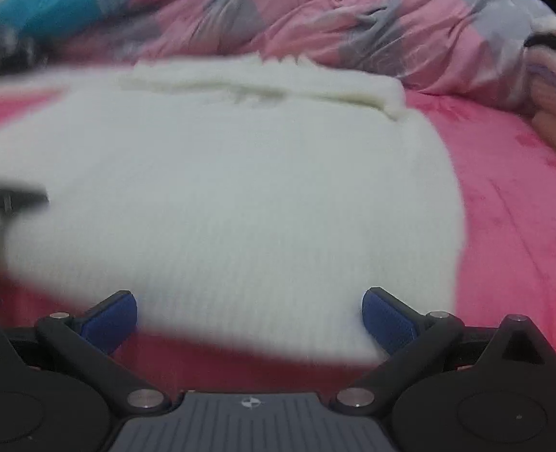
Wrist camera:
<question>how far between the sweater near x=234, y=191 and point x=237, y=229</question>
<answer>about 35 millimetres</answer>
<question>Estimate the real-world distance between point x=71, y=322 and point x=387, y=339.</question>
<answer>about 96 millimetres</answer>
<question>Check whether point x=211, y=129 lies at a greater depth than the sweater near x=234, y=191.</question>
<answer>yes</answer>
<question>How far from the camera would you say point x=71, y=322 is?</question>
<answer>about 83 millimetres</answer>
<question>Range to point x=28, y=218?</question>
<answer>about 159 millimetres</answer>
<question>Find the distance between point x=126, y=117 and the camera.</question>
<answer>about 317 millimetres</answer>
